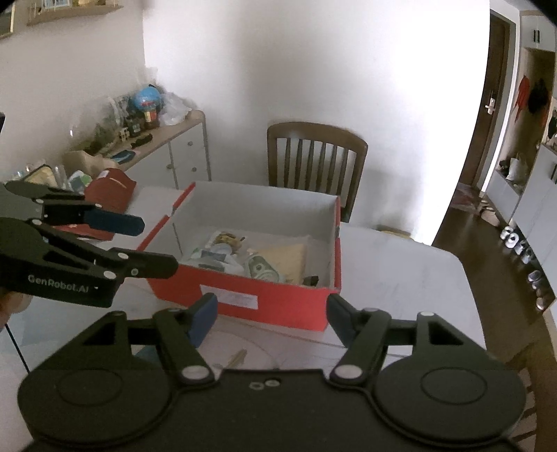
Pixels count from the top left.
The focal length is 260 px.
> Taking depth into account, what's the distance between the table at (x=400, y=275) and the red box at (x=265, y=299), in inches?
about 10.7 inches
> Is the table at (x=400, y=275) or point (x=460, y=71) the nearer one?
the table at (x=400, y=275)
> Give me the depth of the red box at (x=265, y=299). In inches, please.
about 12.2 inches
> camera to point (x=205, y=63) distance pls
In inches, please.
about 37.6 inches
